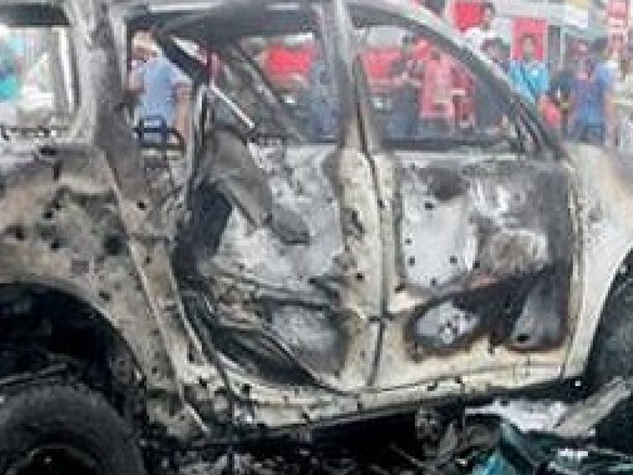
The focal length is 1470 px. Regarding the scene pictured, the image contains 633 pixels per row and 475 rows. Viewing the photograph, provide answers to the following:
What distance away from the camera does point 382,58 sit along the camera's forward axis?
5911 millimetres

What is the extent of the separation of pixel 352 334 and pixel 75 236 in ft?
3.85

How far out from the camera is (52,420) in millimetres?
4186

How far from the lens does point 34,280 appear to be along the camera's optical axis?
4148 millimetres

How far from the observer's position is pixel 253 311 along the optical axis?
16.3 ft

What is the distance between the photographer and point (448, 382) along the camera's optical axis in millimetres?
5432

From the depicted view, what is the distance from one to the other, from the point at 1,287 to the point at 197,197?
1.03 meters

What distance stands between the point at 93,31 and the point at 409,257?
4.45 feet

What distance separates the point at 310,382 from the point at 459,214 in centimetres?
85

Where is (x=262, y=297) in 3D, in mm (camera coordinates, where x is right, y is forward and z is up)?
(-184, 5008, -205)

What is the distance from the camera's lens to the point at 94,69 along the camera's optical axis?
180 inches

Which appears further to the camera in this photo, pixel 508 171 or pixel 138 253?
pixel 508 171

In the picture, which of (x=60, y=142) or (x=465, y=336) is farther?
(x=465, y=336)

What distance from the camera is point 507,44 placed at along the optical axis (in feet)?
61.0

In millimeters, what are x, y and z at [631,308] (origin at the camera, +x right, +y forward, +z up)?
(1300, 6219, -299)

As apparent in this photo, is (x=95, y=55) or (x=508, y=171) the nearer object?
(x=95, y=55)

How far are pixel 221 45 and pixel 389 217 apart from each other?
1048mm

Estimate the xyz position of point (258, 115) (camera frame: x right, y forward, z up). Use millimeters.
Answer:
(-219, 5589, 459)

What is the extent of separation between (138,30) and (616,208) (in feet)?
7.30

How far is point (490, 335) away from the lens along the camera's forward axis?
18.3 feet

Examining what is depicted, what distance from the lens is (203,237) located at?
16.2 ft
